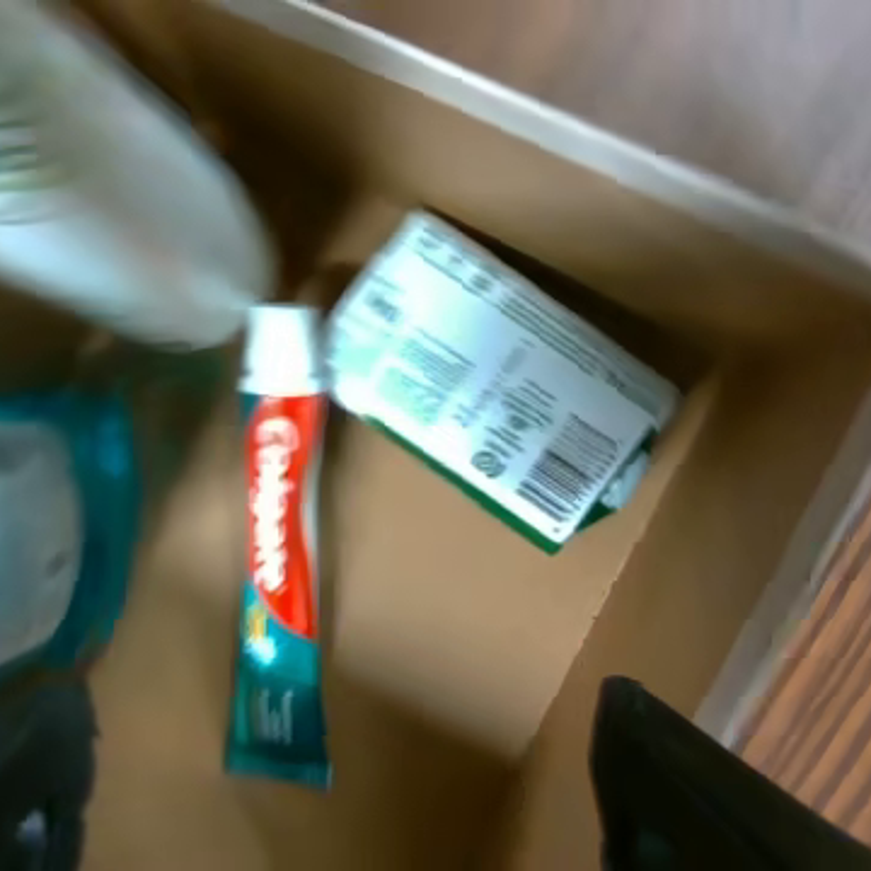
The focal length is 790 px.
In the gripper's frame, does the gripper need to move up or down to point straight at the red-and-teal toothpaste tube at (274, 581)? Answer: Shift down.
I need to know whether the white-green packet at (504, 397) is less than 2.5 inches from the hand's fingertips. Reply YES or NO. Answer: NO
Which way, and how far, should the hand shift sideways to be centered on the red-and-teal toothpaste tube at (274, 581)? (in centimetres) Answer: Estimate: 1.9 centimetres left.
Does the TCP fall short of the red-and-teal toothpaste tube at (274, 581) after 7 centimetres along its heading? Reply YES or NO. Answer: YES
